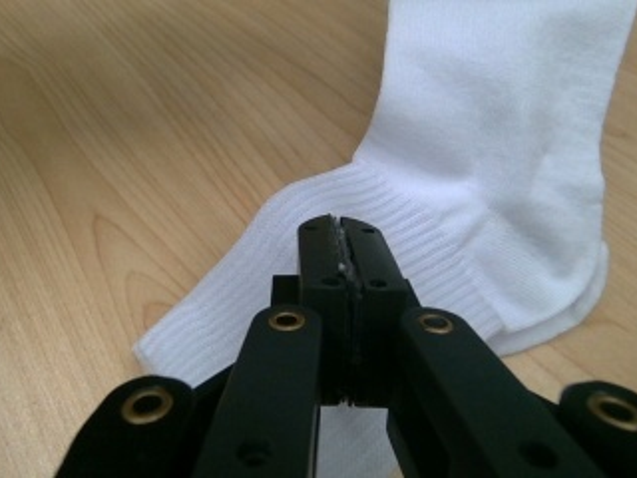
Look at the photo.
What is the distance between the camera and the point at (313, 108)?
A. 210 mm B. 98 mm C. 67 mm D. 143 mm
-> A
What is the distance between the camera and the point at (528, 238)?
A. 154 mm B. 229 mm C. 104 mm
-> A
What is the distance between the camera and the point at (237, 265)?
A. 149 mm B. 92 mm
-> A
